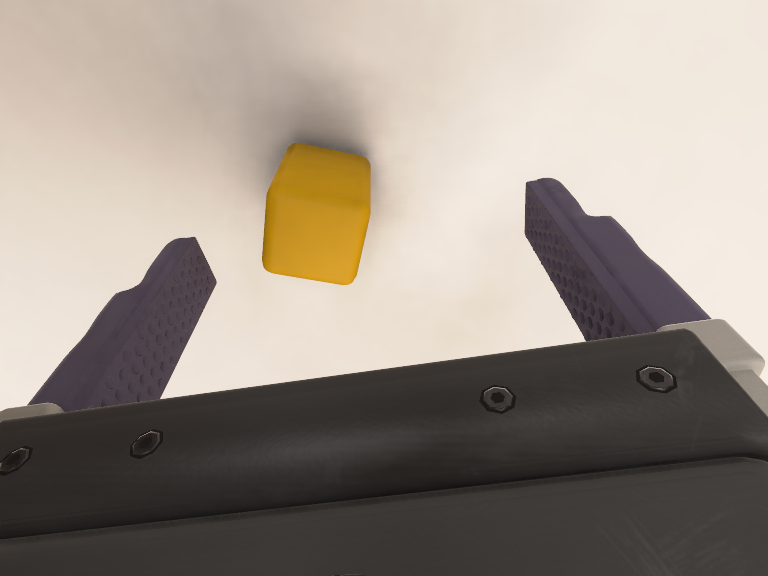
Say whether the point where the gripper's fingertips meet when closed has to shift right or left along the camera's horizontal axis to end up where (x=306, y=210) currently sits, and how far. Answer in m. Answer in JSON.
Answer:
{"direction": "left", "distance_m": 0.020}

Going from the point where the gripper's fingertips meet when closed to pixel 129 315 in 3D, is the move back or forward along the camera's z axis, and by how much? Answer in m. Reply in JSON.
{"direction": "back", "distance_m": 0.036}

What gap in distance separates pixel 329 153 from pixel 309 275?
0.184ft

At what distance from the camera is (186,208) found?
0.214m

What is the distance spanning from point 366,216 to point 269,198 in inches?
1.37

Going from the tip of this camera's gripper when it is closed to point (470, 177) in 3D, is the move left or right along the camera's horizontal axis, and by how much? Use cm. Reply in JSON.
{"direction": "right", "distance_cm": 4.9}

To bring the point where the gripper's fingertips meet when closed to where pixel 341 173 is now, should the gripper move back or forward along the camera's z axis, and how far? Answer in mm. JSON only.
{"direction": "forward", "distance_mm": 23}

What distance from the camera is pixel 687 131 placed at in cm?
19.7

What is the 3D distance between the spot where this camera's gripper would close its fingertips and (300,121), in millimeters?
73

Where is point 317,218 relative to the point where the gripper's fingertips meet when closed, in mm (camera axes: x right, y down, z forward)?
(-16, -7, 7)

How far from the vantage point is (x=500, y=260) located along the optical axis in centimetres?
23.6

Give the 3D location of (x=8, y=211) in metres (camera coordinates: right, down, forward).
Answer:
(-0.182, -0.037, 0.213)

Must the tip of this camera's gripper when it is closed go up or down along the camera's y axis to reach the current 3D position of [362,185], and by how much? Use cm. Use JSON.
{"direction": "up", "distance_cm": 2.1}

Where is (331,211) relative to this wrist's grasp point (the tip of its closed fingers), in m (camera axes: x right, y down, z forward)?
(-0.011, -0.009, 0.005)

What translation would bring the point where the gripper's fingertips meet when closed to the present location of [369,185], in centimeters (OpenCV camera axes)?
(0.2, -2.3, 2.5)

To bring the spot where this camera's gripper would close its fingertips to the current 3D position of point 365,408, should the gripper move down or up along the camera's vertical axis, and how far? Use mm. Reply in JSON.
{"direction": "down", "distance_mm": 35}

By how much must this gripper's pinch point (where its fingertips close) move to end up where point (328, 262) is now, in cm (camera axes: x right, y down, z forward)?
(-1.4, 0.9, 1.8)

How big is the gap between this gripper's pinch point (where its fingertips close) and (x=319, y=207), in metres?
0.019

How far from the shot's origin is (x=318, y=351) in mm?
272

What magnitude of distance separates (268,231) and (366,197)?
1.51 inches
